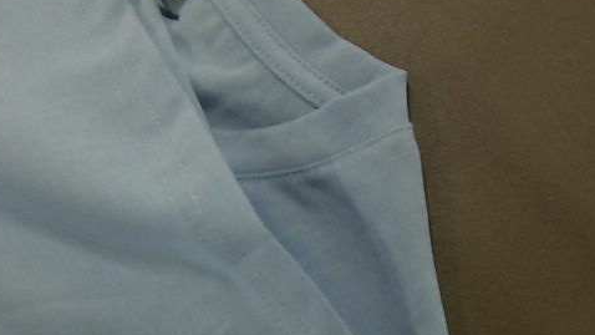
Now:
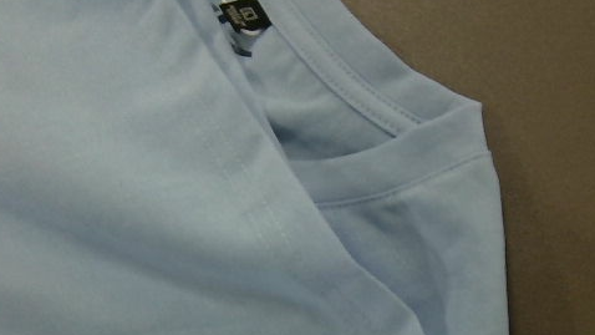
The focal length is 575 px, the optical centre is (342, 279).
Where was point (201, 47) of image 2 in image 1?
[126, 8]
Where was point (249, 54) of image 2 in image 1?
[176, 17]
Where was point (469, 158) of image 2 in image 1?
[390, 132]
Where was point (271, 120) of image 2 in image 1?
[195, 85]
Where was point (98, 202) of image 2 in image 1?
[15, 165]
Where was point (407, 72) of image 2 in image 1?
[335, 40]
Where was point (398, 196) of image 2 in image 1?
[319, 170]
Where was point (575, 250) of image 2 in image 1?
[490, 228]
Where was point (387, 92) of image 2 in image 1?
[313, 61]
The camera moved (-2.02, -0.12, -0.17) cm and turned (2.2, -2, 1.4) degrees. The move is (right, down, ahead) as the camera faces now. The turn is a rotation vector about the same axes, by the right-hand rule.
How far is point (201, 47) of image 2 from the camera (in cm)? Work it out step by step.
Same point in image 1: (126, 8)
Lens distortion: small
With the camera's turn undone = (126, 8) rotated by (-2.2, 2, -1.4) degrees = (146, 43)
Shift in x = 146 − 201 = -55 px
Pixels from centre = 146 − 342 = -196 px
Depth = (focal length × move right − pixels from centre × move ahead) ÷ shift = (575 × (-2.02) − (-196) × (-0.17)) ÷ (-55) = (-1161.5 − 33.32) ÷ (-55) = -1194.82 ÷ (-55) = 21.7 cm
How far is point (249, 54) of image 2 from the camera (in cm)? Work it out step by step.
Same point in image 1: (176, 17)
Lens distortion: small
With the camera's turn undone = (176, 17) rotated by (-2.2, 2, -1.4) degrees = (194, 49)
Shift in x = 194 − 249 = -55 px
Pixels from centre = 194 − 342 = -148 px
Depth = (focal length × move right − pixels from centre × move ahead) ÷ shift = (575 × (-2.02) − (-148) × (-0.17)) ÷ (-55) = (-1161.5 − 25.16) ÷ (-55) = -1186.66 ÷ (-55) = 21.6 cm
